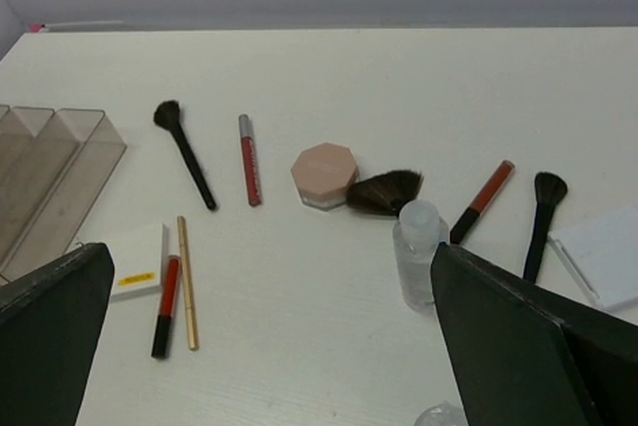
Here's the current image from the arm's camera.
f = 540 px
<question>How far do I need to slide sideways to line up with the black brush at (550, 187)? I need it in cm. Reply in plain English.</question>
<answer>Taken left-right from the claw, the black brush at (550, 187) is located 24.8 centimetres right.</answer>
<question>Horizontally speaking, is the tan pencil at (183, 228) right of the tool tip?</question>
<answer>No</answer>
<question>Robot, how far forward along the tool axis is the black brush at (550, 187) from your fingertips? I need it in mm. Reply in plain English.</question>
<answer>The fingertips would draw even with the black brush at (550, 187) after a forward move of 225 millimetres.</answer>
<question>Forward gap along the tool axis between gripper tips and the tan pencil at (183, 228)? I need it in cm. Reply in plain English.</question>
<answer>Along the gripper's pointing direction, the tan pencil at (183, 228) lies ahead of the fingertips by 25.0 centimetres.</answer>
